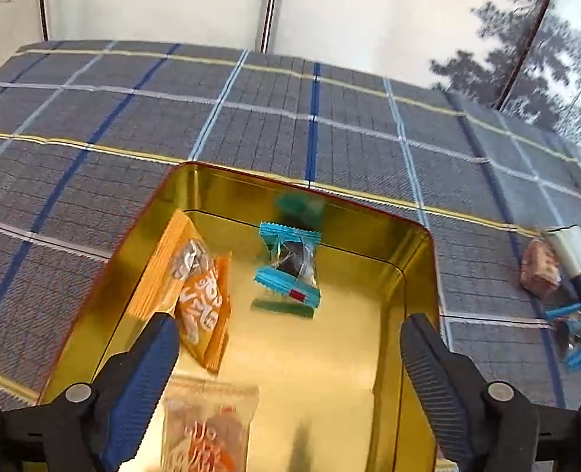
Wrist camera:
In terms of distance to the camera, which is greater: the gold rectangular metal tin at (418, 294) or the plaid-clothed desk at (56, 176)? -> Given the gold rectangular metal tin at (418, 294) and the plaid-clothed desk at (56, 176), the farther one from the lens is the plaid-clothed desk.
in the picture how much farther away the spot at pixel (348, 53) is than the spot at pixel (230, 203)
Use inches. -> The distance from the camera to the spot at pixel (348, 53) minus the distance to the spot at pixel (230, 203) comes out to 14.5 inches.
Of the spot at pixel (242, 68) and the spot at pixel (62, 30), which is a longer way from the camera? -> As for the spot at pixel (242, 68) and the spot at pixel (62, 30), the farther away is the spot at pixel (62, 30).
Which is nearer to us in this shot, the spot at pixel (188, 14) or the spot at pixel (54, 229)? -> Of the spot at pixel (188, 14) and the spot at pixel (54, 229), the shallower in depth is the spot at pixel (54, 229).
I want to know how far the spot at pixel (434, 34) is from the camera. Use inches. -> The camera is separated from the spot at pixel (434, 34) by 22.3 inches.
How far apart, point to point, are the plaid-clothed desk at (56, 176) and the gold rectangular metal tin at (418, 294)? Use inches. -> The distance from the plaid-clothed desk at (56, 176) to the gold rectangular metal tin at (418, 294) is 11.9 inches.
What is the Euclidean distance between the spot at pixel (230, 203) and the spot at pixel (434, 34)? Use inches. -> The estimated distance from the spot at pixel (434, 34) to the spot at pixel (230, 203) is 22.1 inches.
